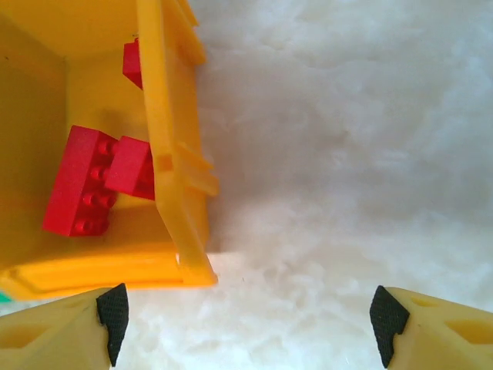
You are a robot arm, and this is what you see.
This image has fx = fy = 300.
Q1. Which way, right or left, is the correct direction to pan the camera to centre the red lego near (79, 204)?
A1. left

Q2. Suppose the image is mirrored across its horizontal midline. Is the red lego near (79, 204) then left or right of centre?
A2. left

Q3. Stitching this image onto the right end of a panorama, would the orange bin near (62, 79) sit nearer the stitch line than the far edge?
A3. yes

